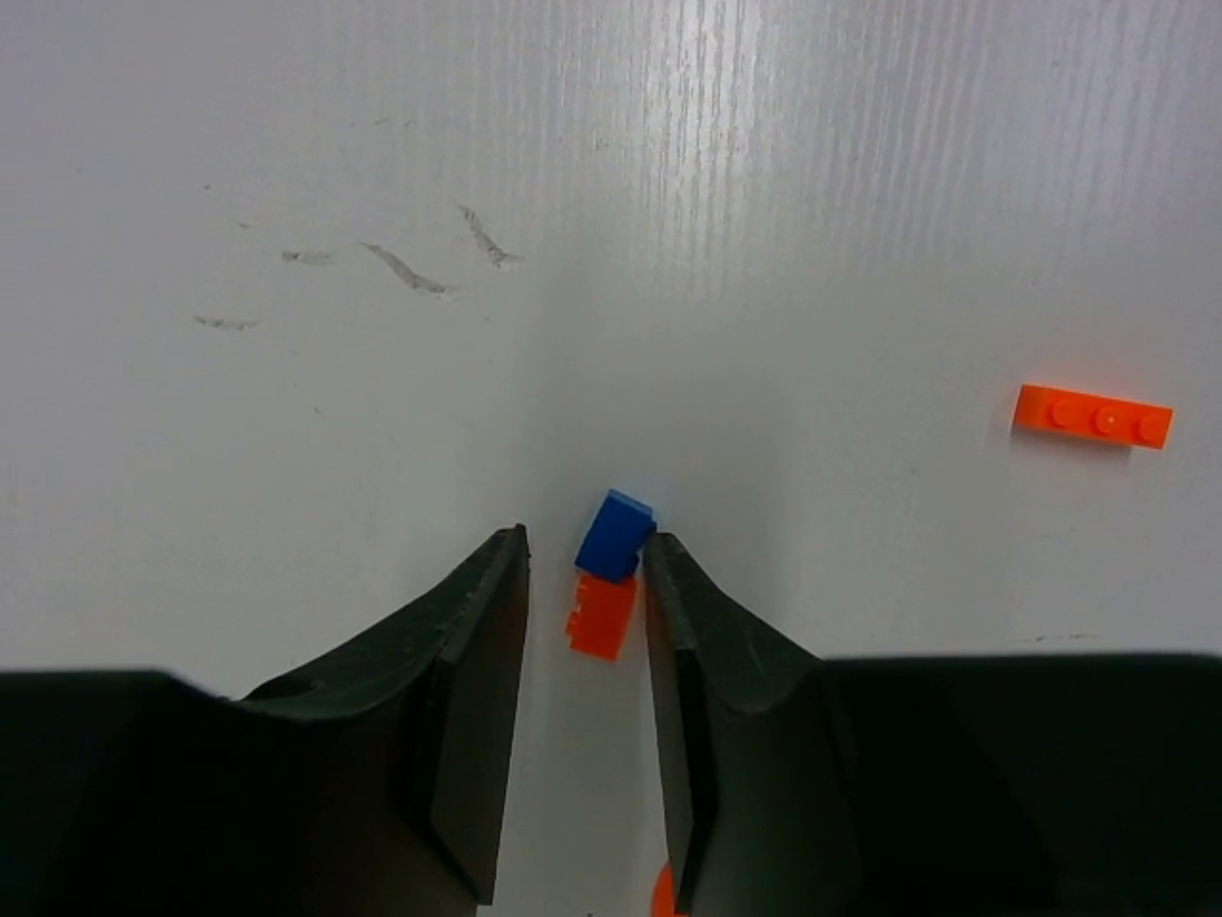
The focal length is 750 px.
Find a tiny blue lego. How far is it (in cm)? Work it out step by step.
Pixel: (621, 526)
Opposite edges: (598, 577), (636, 500)
Apparent size = √((636 - 598)² + (577 - 500)²) = 86 px
Physical size ≈ 1.7 cm
Distance from the camera = focal length × physical size / apparent size = 750 × 1.7 / 86 = 14.8 cm
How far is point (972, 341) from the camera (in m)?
0.14
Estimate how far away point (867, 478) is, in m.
0.15
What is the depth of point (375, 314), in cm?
15.0
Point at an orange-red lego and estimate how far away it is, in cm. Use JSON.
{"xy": [1114, 421], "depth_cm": 13.5}
